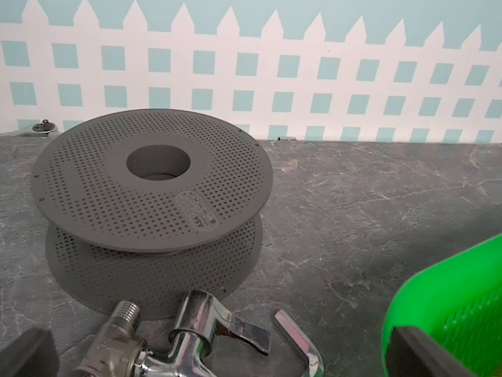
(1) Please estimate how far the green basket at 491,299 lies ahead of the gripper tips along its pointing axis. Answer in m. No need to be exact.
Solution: 0.08 metres more.
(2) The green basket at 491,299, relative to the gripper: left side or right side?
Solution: Looks like right.
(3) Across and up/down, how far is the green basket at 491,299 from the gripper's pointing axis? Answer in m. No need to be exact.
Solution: Shift 0.16 metres to the right and 0.07 metres down.
